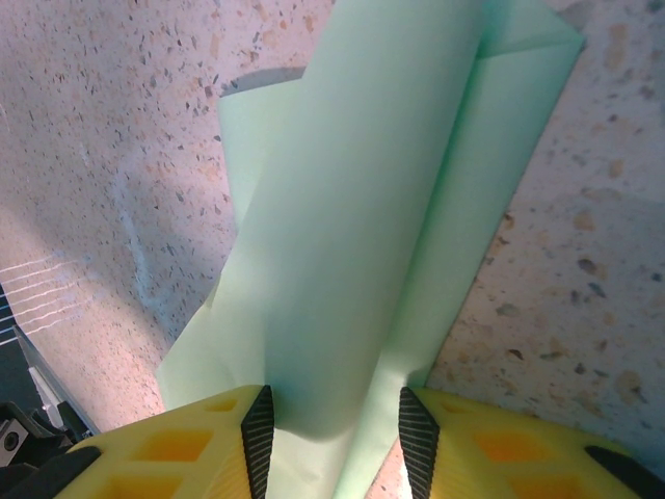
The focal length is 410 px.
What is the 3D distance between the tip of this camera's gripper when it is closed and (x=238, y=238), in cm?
4.6

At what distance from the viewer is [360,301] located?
0.079m

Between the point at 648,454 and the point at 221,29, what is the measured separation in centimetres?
11.5

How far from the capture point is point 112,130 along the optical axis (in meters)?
0.151

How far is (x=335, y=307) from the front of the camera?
0.082 meters

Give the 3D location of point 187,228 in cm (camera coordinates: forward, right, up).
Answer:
(13.6, -4.9, 0.9)

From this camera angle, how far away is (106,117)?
0.495ft

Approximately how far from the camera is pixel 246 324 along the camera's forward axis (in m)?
0.102

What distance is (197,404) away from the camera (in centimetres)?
7.8

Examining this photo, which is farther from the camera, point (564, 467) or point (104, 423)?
point (104, 423)

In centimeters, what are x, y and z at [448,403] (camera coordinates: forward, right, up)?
(7.8, 2.2, -2.9)

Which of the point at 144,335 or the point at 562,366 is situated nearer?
the point at 562,366

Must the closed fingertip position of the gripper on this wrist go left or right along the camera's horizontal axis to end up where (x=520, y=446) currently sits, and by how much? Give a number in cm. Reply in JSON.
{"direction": "right", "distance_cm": 2.9}

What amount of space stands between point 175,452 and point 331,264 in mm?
43

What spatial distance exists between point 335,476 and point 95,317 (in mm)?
219

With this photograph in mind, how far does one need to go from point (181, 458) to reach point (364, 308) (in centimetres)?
4.1

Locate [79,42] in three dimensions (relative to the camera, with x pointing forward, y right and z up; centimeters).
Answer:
(14.5, -9.2, 7.6)

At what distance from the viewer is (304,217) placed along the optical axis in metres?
0.081

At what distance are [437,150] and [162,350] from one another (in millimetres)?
174

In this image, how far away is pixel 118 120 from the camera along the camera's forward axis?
145 mm

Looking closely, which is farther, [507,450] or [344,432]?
[344,432]

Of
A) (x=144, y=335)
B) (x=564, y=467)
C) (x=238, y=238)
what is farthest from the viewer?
(x=144, y=335)

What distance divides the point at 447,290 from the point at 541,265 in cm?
1.7

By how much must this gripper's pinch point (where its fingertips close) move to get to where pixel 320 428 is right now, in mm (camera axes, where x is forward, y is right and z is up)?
(5, -5, -8)

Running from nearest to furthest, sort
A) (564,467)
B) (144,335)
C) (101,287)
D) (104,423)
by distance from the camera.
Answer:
(564,467), (144,335), (101,287), (104,423)

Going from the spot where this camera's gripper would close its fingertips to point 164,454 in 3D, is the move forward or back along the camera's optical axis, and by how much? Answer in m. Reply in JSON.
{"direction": "back", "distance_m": 0.026}

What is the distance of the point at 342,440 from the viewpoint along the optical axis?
10.1 cm
